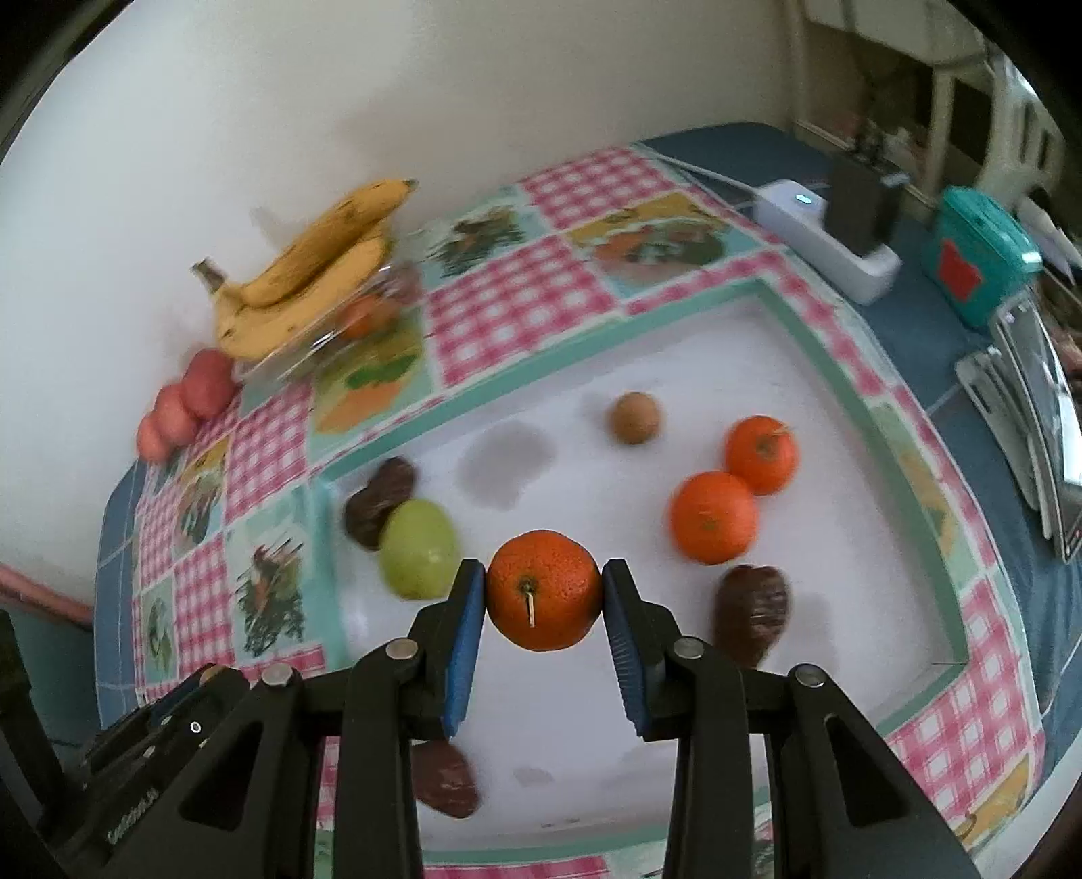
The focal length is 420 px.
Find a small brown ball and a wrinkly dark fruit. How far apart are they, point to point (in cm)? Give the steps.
Small brown ball: at (636, 418), depth ≈ 19.0 cm
Wrinkly dark fruit: at (751, 612), depth ≈ 13.4 cm
Gap across the image ≈ 8.4 cm
Depth gap = 19.0 − 13.4 = 5.6 cm
Distance = √(gap across the image² + depth gap²) = √(8.4² + 5.6²) = 10.1 cm
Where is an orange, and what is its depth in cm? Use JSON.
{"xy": [544, 599], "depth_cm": 10.8}
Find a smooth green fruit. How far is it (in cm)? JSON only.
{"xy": [418, 557], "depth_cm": 18.1}
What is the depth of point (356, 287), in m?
0.28
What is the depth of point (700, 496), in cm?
15.5
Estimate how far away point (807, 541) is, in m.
0.16
